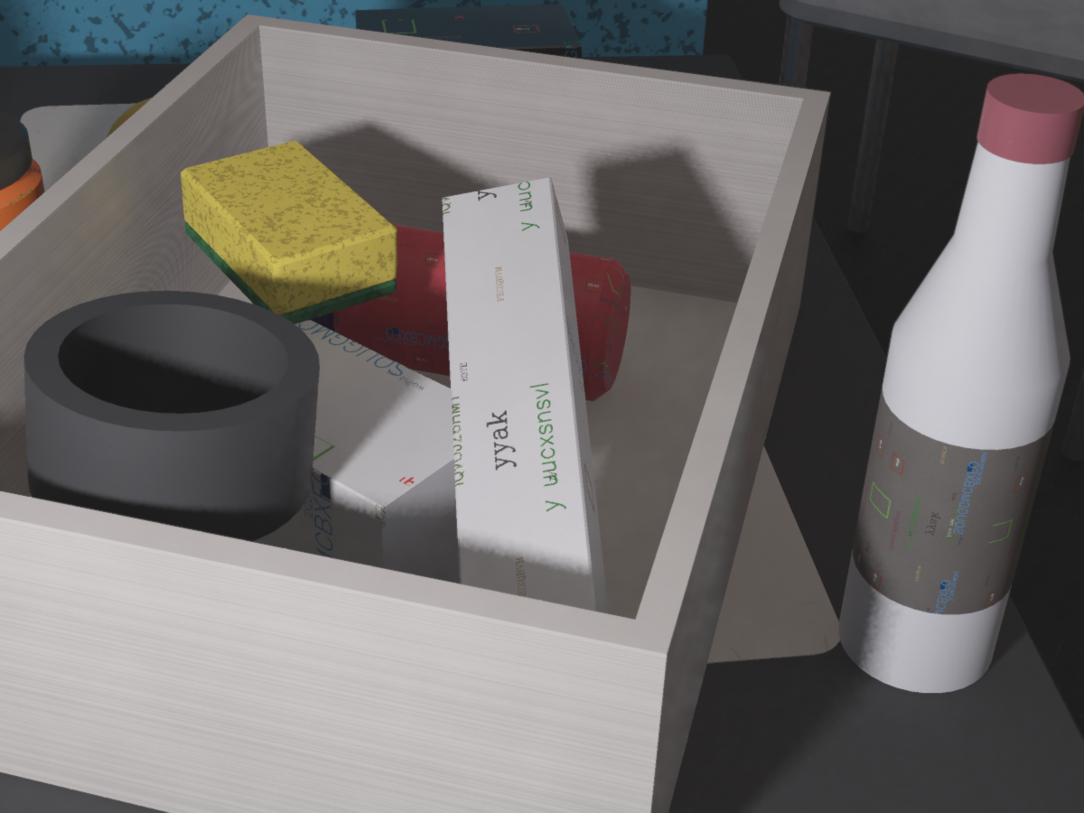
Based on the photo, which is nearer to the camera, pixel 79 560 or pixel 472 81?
pixel 79 560

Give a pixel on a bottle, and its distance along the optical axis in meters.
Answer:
(967,409), 0.533 meters

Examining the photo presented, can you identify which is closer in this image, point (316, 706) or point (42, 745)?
point (316, 706)

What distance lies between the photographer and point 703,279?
0.828 meters

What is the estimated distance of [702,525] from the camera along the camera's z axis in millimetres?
495

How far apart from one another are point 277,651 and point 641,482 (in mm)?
251

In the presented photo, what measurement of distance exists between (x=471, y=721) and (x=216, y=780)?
10.3 centimetres

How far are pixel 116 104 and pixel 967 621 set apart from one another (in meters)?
0.658

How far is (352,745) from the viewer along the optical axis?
1.656 feet

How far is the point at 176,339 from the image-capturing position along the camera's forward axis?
58.2cm

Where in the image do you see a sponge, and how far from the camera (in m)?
(289, 232), 0.657 m

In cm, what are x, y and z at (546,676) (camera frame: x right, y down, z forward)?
(0.1, 7.8, 46.5)

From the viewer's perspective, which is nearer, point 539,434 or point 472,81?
point 539,434

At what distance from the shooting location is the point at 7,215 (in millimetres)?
654

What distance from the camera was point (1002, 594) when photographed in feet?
1.935

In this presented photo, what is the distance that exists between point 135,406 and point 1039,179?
0.326 metres

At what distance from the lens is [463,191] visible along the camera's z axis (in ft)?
2.743

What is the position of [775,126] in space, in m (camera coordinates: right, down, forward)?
(0.112, -0.135, 0.771)

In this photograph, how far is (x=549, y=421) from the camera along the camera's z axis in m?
0.559
